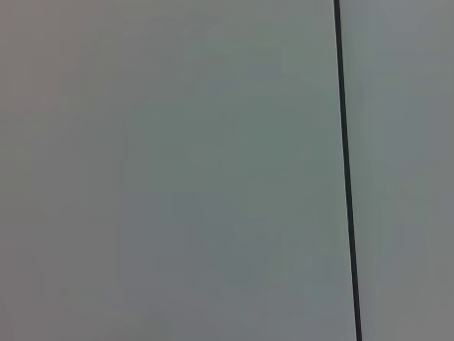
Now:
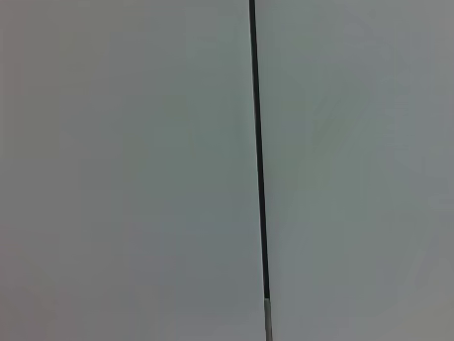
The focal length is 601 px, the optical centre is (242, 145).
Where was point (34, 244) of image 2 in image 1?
[145, 338]
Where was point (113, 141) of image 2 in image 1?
[217, 243]
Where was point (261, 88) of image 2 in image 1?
[354, 194]
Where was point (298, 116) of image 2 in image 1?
[390, 221]
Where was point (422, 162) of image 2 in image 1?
out of view
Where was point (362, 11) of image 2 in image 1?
[450, 123]
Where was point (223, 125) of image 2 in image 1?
[318, 229]
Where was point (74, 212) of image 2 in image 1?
[182, 309]
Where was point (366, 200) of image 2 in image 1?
out of view
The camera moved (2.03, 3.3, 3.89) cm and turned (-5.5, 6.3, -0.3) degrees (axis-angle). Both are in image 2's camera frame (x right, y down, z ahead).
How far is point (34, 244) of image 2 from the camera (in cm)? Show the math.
Same point in image 1: (145, 338)
Lens distortion: small
Corrected for the turn = (145, 338) rotated by (5.5, -6.3, 0.3) degrees = (78, 279)
Shift in x = 78 - 34 = 44 px
Pixels from centre = 78 - 242 = -164 px
Depth = (focal length × move right - pixels from centre × move ahead) / shift = (601 × 2.03 - (-164) × 3.89) / 44 = (1220.03 - (-637.96)) / 44 = 1857.99 / 44 = 42.2 cm
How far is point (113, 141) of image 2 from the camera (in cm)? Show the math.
Same point in image 1: (217, 243)
Lens distortion: small
Corrected for the turn = (217, 243) rotated by (5.5, -6.3, 0.3) degrees = (150, 185)
Shift in y = 185 - 141 = 44 px
Pixels from centre = 185 - 145 = 40 px
Depth = (focal length × move down - pixels from centre × move ahead) / shift = (601 × 3.3 - 40 × 3.89) / 44 = (1983.3 - 155.6) / 44 = 1827.7 / 44 = 41.5 cm
